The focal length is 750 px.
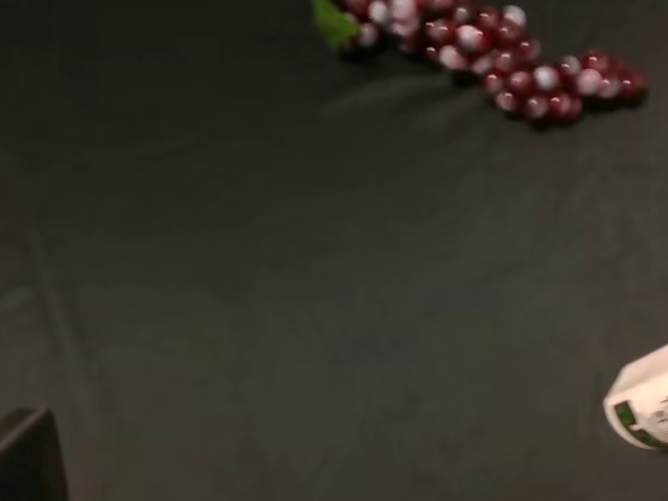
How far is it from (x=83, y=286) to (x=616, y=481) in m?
0.364

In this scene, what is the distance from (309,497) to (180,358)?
119 mm

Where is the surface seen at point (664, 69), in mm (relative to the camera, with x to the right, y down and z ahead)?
(259, -141, 594)

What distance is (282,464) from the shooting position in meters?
0.462

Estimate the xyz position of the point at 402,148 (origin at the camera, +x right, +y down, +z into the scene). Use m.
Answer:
(0.050, -0.075, 0.549)

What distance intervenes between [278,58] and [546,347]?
0.286m

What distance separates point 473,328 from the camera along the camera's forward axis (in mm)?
504

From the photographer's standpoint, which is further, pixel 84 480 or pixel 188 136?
pixel 188 136

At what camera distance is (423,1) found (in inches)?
21.19

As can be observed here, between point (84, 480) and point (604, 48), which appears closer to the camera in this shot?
point (84, 480)

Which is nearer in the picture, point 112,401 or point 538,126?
point 112,401

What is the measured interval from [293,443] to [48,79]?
311mm

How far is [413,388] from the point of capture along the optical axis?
0.486 metres

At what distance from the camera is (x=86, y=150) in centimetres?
52.5

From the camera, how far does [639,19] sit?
60.9cm

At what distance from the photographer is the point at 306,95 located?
0.557m

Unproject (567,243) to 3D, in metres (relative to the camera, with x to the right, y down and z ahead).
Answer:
(0.166, -0.005, 0.533)

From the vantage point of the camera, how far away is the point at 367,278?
0.511m

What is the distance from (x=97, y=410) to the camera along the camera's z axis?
1.521ft

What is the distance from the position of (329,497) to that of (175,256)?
0.186m

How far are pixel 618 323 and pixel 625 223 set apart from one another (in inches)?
3.00
